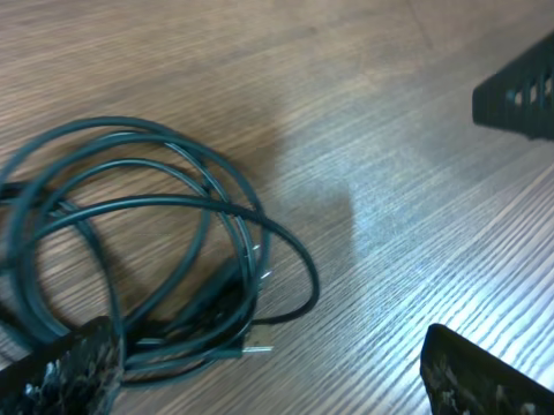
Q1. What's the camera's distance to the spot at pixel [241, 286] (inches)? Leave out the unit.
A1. 6.9

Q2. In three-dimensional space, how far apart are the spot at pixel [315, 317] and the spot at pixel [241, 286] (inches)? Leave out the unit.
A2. 1.8

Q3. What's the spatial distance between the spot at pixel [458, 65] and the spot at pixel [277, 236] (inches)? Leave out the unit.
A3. 8.1

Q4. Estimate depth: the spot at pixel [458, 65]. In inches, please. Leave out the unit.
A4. 11.2

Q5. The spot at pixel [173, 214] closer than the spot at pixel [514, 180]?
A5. Yes.

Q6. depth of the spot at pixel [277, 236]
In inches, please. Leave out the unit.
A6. 7.7

